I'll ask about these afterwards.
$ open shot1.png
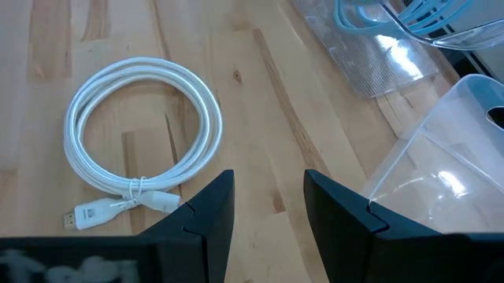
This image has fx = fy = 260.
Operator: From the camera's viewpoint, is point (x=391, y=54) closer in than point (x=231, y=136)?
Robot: no
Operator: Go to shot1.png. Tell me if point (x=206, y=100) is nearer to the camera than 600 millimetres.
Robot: yes
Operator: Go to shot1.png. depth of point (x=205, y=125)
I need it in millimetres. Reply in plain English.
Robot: The distance from the camera to point (x=205, y=125) is 241 millimetres.
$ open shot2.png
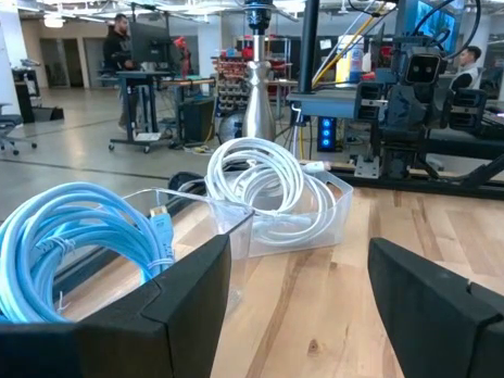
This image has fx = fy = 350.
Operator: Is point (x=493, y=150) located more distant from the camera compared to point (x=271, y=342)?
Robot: yes
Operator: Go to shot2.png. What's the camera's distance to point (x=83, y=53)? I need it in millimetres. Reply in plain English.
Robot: From the lens, point (x=83, y=53) is about 4938 millimetres away.
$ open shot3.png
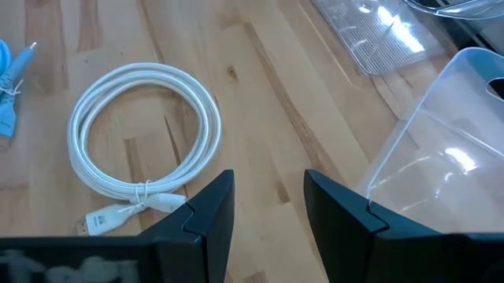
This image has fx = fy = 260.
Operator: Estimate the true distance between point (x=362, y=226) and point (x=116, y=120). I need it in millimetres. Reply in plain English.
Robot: From point (x=362, y=226) to point (x=116, y=120) it is 258 millimetres.
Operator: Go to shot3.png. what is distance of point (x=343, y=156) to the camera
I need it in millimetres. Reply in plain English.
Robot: Measured from the camera, point (x=343, y=156) is 253 millimetres away.
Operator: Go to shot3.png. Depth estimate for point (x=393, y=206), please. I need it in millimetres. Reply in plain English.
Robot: The z-distance from the camera to point (x=393, y=206) is 235 millimetres.
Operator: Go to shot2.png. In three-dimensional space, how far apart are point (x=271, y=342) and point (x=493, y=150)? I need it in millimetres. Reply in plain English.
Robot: Taking depth into account, point (x=271, y=342) and point (x=493, y=150) are 634 millimetres apart.
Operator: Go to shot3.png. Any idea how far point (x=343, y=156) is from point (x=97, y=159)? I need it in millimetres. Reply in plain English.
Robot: Measured in 3D, the distance from point (x=343, y=156) to point (x=97, y=159) is 238 millimetres.
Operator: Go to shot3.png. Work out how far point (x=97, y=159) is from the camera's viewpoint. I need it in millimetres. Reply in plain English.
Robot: Looking through the camera, point (x=97, y=159) is about 243 millimetres away.
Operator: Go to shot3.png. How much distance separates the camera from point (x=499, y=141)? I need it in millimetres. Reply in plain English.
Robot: Seen from the camera, point (x=499, y=141) lies at a depth of 265 millimetres.
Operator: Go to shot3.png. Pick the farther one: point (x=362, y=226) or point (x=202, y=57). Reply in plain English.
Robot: For point (x=362, y=226) versus point (x=202, y=57), the deeper object is point (x=202, y=57).
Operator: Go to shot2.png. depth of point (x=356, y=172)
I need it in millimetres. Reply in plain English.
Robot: The z-distance from the camera to point (x=356, y=172) is 695 millimetres.
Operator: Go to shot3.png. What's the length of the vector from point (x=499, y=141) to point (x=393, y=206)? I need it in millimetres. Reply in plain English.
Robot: The estimated distance from point (x=393, y=206) to point (x=499, y=141) is 145 millimetres.
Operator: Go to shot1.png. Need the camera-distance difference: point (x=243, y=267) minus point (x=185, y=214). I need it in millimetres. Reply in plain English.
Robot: Along the optical axis, point (x=243, y=267) lies beyond point (x=185, y=214) by 139 millimetres.
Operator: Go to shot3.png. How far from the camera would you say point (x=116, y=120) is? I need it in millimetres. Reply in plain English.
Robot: The scene depth at point (x=116, y=120) is 260 millimetres.
